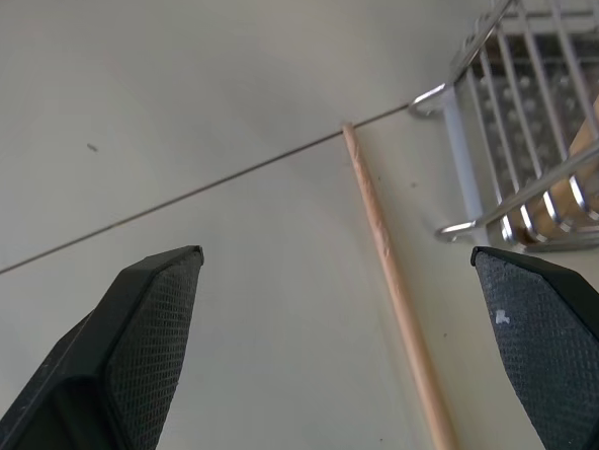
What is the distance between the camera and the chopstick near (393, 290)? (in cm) 15.0 cm
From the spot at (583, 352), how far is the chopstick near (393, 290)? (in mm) 88 mm
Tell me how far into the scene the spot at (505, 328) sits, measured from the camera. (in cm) 8.8 cm
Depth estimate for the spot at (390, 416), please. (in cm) 13.7 cm
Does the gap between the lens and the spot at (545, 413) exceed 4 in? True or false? false
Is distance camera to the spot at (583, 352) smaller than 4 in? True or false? true
